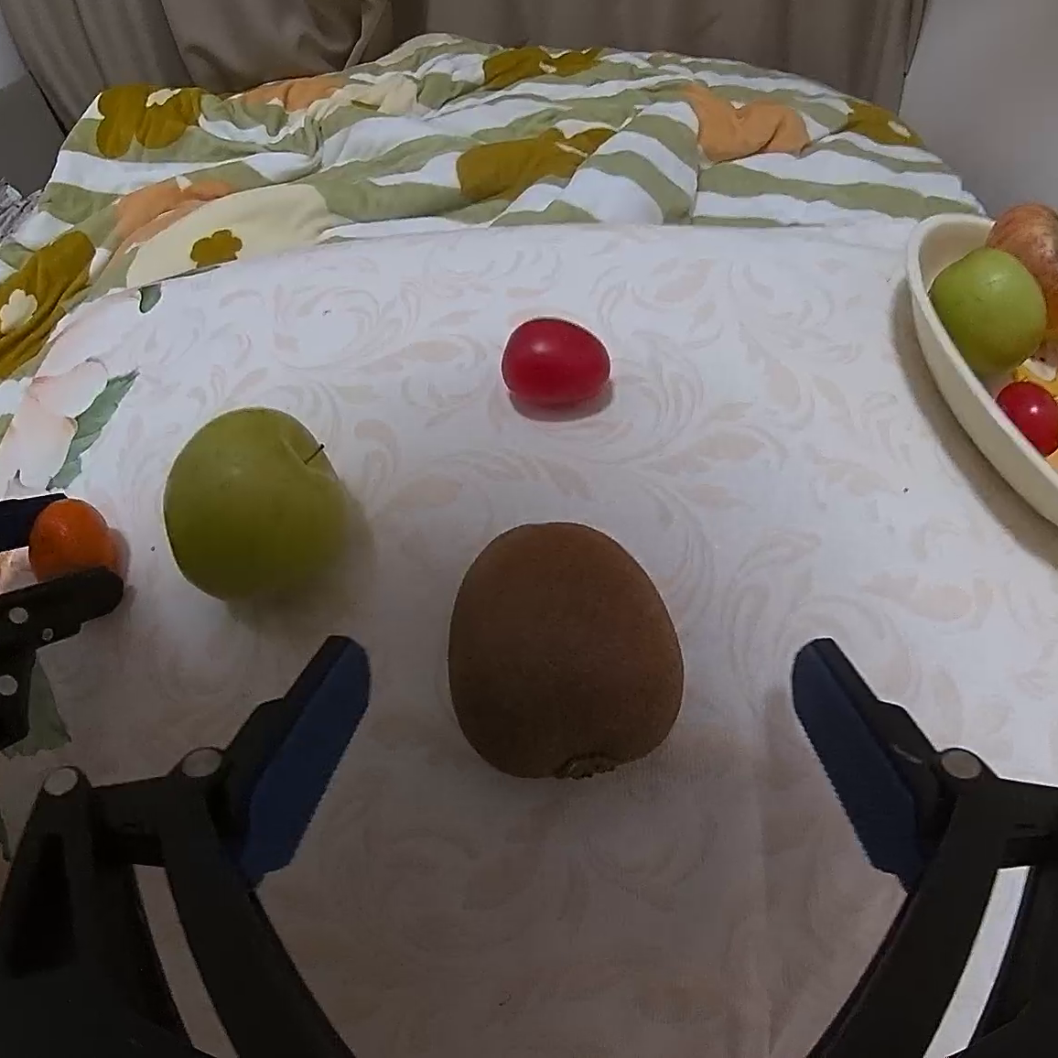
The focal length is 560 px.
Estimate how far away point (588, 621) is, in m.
0.113
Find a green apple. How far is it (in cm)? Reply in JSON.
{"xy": [253, 493], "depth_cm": 12.0}
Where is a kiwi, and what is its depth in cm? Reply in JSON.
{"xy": [563, 638], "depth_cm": 11.1}
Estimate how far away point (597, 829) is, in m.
0.123
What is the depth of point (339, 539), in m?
0.147
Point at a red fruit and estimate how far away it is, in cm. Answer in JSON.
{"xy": [553, 365], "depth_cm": 17.3}
